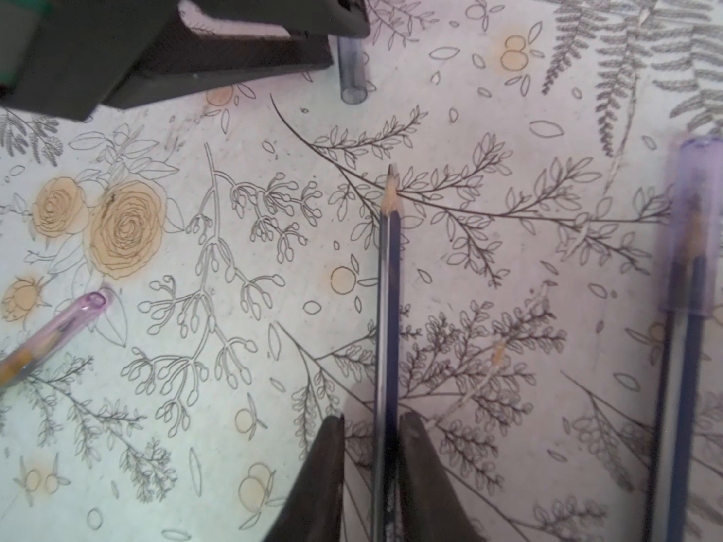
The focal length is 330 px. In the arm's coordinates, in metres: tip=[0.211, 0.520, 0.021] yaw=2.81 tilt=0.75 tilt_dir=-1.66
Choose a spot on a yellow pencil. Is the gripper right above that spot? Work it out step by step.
Yellow pencil: at (68, 323)
Where the gripper would land: (372, 435)
Error right in the picture: about -0.116 m
Error up in the picture: about 0.030 m
Picture right, in the arm's axes = (cos(yaw), sin(yaw)) = (cos(2.81), sin(2.81)) = (-0.946, 0.326)
Picture up, in the arm's axes = (-sin(yaw), cos(yaw)) = (-0.326, -0.946)
Move = error right * picture right + error up * picture up = -0.116 * (-0.946, 0.326) + 0.030 * (-0.326, -0.946) = (0.100, -0.066) m
Goal = tip + move = (0.211, 0.520) + (0.100, -0.066) = (0.311, 0.454) m
Distance to move = sqrt(0.100^2 + (-0.066)^2) = 0.120 m
Lined up (within 0.02 m)? 0.120 >= 0.02, so no
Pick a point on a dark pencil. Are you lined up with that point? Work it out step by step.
Dark pencil: at (389, 263)
Where the gripper would land: (372, 435)
Error right in the picture: about 0.006 m
Error up in the picture: about 0.047 m
Picture right, in the arm's axes = (cos(yaw), sin(yaw)) = (cos(2.81), sin(2.81)) = (-0.946, 0.326)
Picture up, in the arm's axes = (-sin(yaw), cos(yaw)) = (-0.326, -0.946)
Move = error right * picture right + error up * picture up = 0.006 * (-0.946, 0.326) + 0.047 * (-0.326, -0.946) = (-0.021, -0.043) m
Goal = tip + move = (0.211, 0.520) + (-0.021, -0.043) = (0.190, 0.477) m
Distance to move = sqrt((-0.021)^2 + (-0.043)^2) = 0.048 m
Lined up (within 0.02 m)? 0.048 >= 0.02, so no
